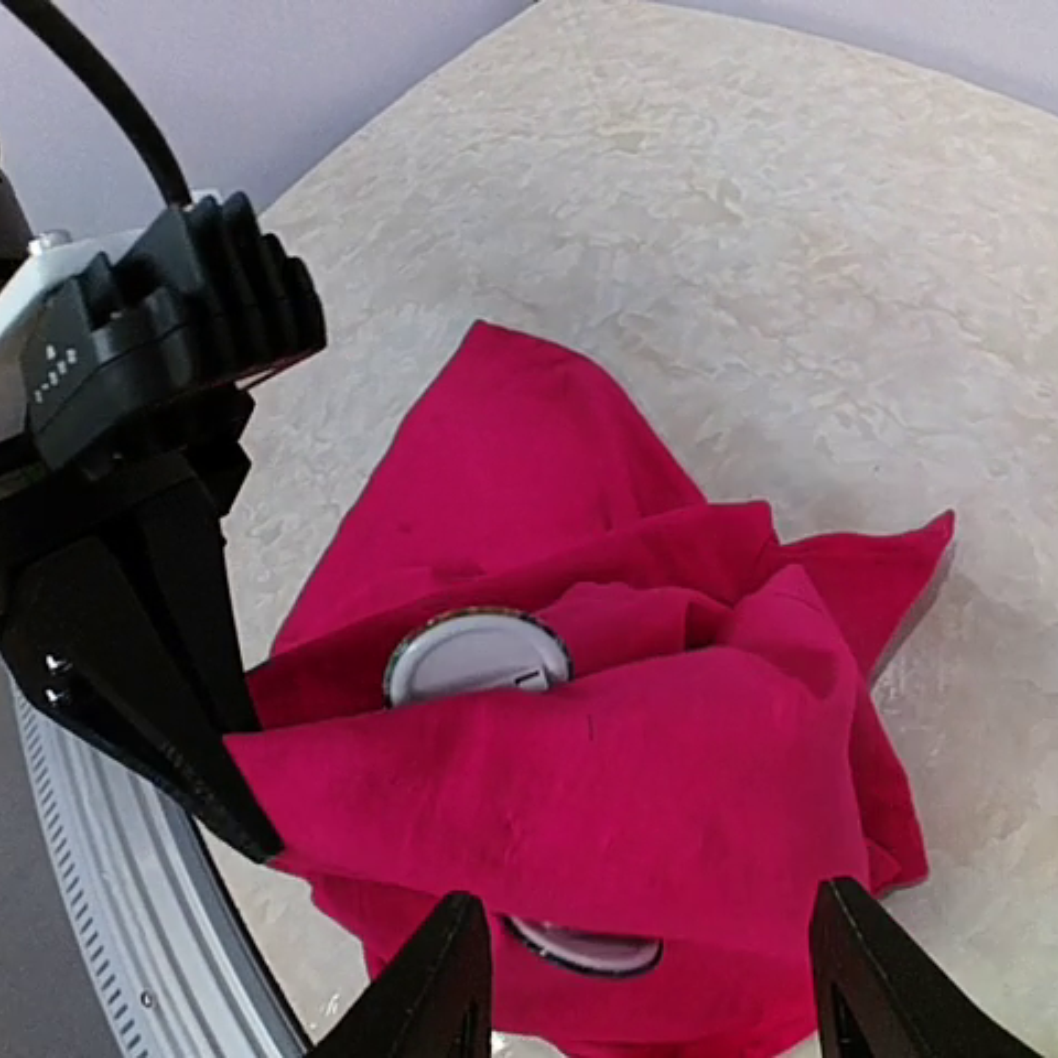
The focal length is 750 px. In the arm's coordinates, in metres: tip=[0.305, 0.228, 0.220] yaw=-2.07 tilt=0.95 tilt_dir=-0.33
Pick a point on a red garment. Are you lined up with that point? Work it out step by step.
Red garment: pixel (675, 799)
Going straight down, the gripper lands at: (714, 912)
Error right in the picture ≈ -0.004 m
Error up in the picture ≈ 0.024 m
Picture right, in the arm's axes = (cos(yaw), sin(yaw)) = (cos(-2.07), sin(-2.07)) = (-0.479, -0.878)
Picture up, in the arm's axes = (-sin(yaw), cos(yaw)) = (0.878, -0.479)
Move = error right × picture right + error up × picture up = -0.004 × (-0.479, -0.878) + 0.024 × (0.878, -0.479) = (0.023, -0.008) m
Goal = tip + move = (0.305, 0.228) + (0.023, -0.008) = (0.328, 0.220) m
Distance to move = √(0.023² + (-0.008)²) = 0.024 m
Lined up (within 0.02 m)? 0.024 ≥ 0.02, so no
